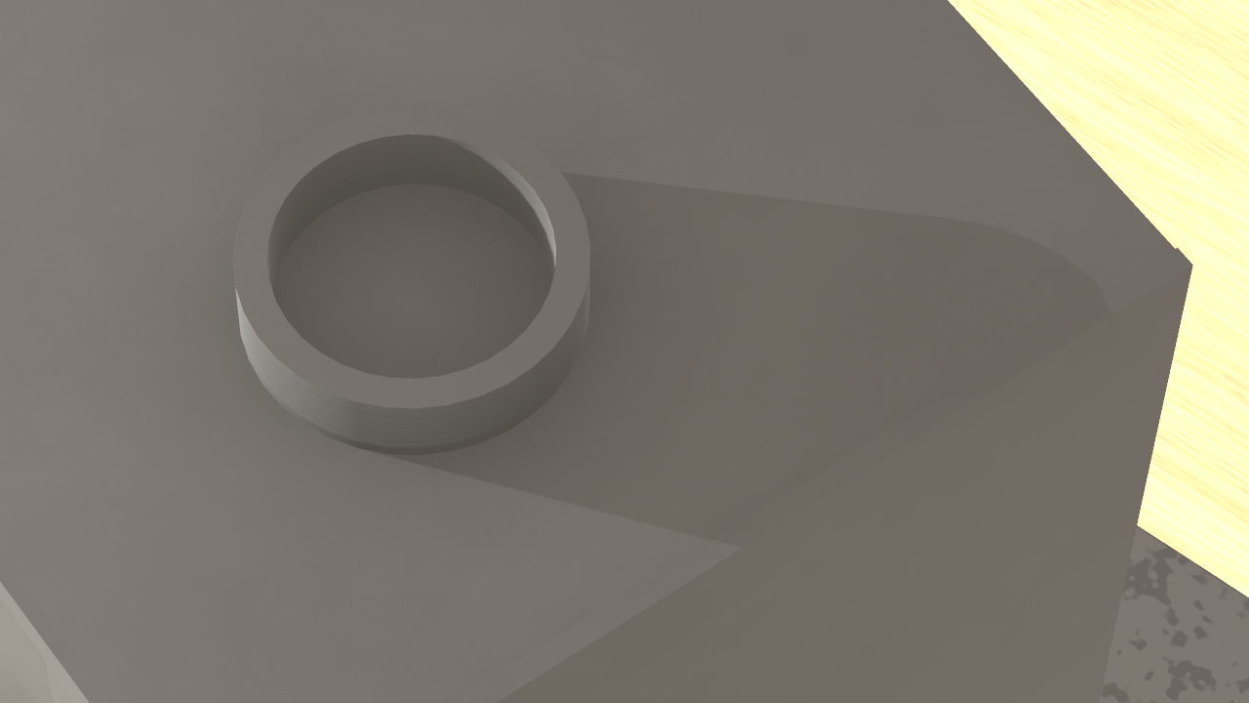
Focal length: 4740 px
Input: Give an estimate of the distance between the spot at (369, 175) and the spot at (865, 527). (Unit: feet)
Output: Just about 0.5 feet.
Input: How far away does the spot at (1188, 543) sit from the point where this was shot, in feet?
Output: I'd estimate 7.7 feet.
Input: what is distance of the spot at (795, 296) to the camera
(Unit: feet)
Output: Around 4.2 feet.
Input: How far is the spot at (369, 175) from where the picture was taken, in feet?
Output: 4.2 feet.
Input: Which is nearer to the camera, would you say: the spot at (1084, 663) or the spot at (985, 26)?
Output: The nearer one is the spot at (1084, 663).
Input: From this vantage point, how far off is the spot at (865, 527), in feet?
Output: I'd say 4.2 feet.
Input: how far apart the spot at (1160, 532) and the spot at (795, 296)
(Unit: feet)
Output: Best guess: 3.6 feet.
